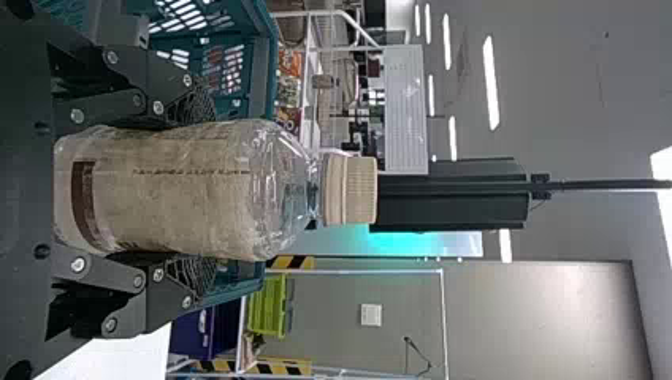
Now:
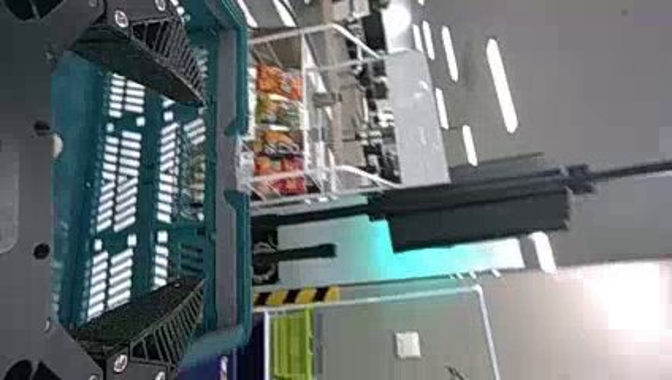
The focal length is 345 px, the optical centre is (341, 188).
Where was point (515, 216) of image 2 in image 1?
[481, 211]
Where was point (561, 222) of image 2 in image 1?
[520, 222]
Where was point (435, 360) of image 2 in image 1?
[392, 329]
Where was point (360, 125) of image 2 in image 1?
[349, 102]
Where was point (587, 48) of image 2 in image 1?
[572, 61]
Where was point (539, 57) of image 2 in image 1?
[529, 61]
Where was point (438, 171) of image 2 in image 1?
[419, 163]
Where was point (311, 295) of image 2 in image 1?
[287, 262]
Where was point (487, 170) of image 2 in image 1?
[464, 167]
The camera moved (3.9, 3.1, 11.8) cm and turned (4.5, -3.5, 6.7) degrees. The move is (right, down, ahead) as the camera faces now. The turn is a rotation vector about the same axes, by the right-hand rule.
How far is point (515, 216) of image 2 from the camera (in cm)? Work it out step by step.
In image 1: (481, 211)
Lens distortion: small
Corrected for the turn = (481, 211) rotated by (-4.5, 3.5, -6.7) degrees = (511, 221)
Disparity in y = 221 - 216 = 5 px, too small to triangulate
Depth by eye ~ 136.3 cm
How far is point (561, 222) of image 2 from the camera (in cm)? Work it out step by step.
In image 1: (520, 222)
Lens distortion: small
Corrected for the turn = (520, 222) rotated by (-4.5, 3.5, -6.7) degrees = (554, 228)
Disparity in x = 554 - 561 = -7 px, too small to triangulate
Depth by eye ~ 135.5 cm
